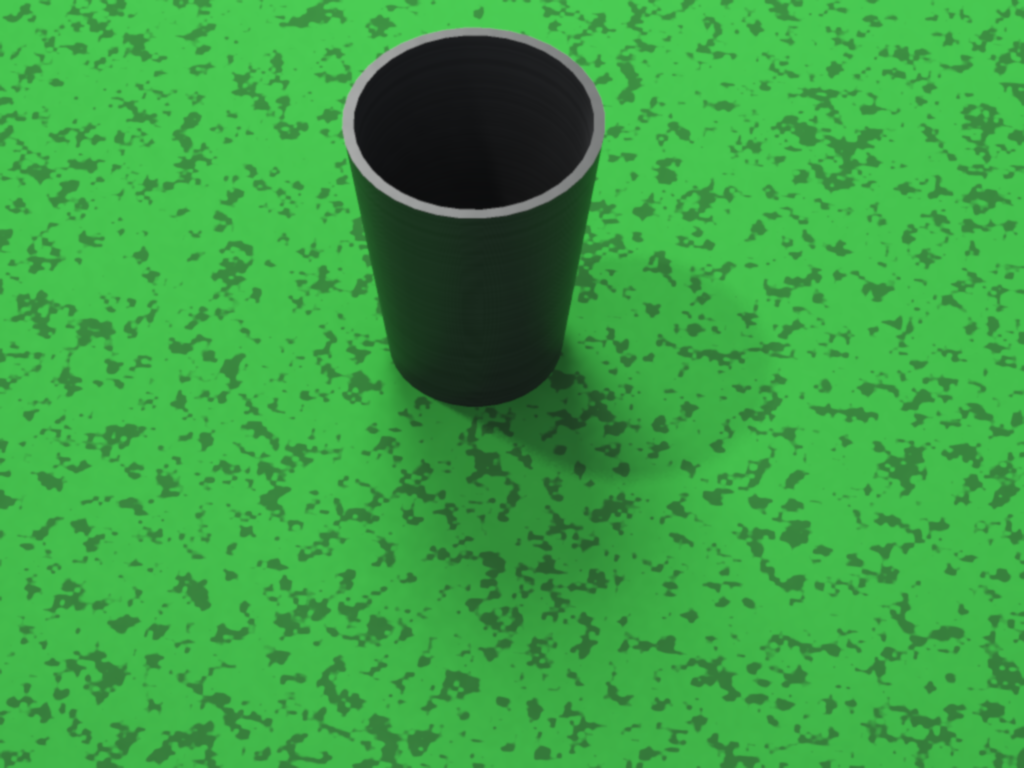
Q: Need depth of the cup at (474, 151) from the camera.
A: 120.3 cm.
Q: Need depth of the point at (389, 209) from the camera.
A: 114.2 cm.
Q: Need depth of the point at (191, 135) from the camera.
A: 127.5 cm.
Q: Need depth of the point at (462, 73) from the camera.
A: 118.4 cm.
Q: Need depth of the point at (361, 211) from the camera.
A: 116.5 cm.
Q: Need depth of the point at (685, 280) from the camera.
A: 123.8 cm.
